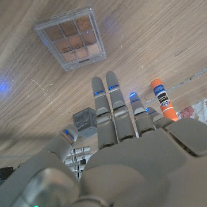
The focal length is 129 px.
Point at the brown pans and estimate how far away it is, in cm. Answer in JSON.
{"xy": [71, 45], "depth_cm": 18.0}
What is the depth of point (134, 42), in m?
0.21
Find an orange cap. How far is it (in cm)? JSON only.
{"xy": [170, 114], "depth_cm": 29.0}
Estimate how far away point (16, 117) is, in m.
0.30
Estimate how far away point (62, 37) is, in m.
0.17
